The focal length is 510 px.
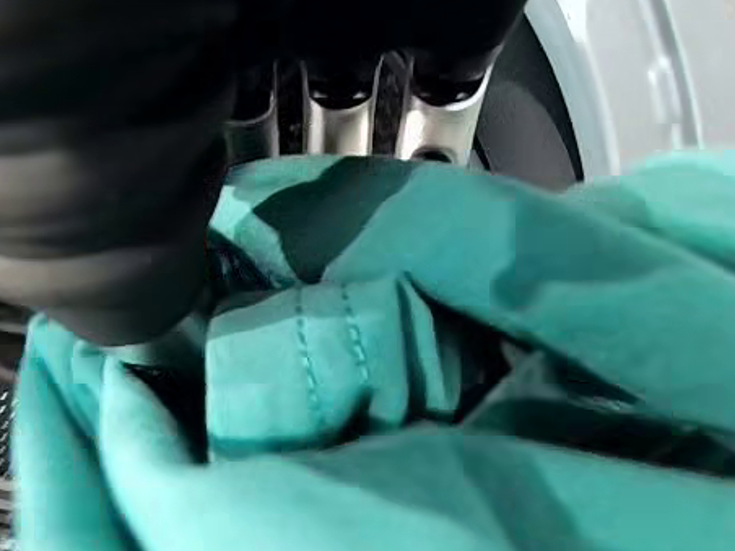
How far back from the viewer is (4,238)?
0.173 feet

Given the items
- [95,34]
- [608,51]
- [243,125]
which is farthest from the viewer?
[608,51]

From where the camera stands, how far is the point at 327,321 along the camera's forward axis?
68 millimetres

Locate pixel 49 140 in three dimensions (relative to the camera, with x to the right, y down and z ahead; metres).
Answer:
(-0.031, -0.013, 0.047)

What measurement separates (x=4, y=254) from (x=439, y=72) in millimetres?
80

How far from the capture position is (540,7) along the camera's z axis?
23.5 cm

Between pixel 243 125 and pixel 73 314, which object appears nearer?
pixel 73 314

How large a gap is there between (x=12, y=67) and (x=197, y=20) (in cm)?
1.8

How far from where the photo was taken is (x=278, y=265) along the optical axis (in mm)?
77

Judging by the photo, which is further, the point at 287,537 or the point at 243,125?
the point at 243,125

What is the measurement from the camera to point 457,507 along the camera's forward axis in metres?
0.06

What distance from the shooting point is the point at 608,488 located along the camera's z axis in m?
0.06

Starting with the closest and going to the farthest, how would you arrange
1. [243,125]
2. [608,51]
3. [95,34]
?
[95,34], [243,125], [608,51]

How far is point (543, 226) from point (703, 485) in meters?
0.04

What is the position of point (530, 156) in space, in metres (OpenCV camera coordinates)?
(0.075, -0.055, 0.268)

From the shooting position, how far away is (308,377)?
0.215 ft

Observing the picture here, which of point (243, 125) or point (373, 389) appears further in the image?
point (243, 125)

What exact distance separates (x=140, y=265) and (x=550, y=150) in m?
0.23

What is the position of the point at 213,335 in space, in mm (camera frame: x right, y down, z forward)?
(-21, 8, 67)

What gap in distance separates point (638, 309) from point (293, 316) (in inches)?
1.66

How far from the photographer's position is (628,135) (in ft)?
0.83

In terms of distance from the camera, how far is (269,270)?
3.06 inches
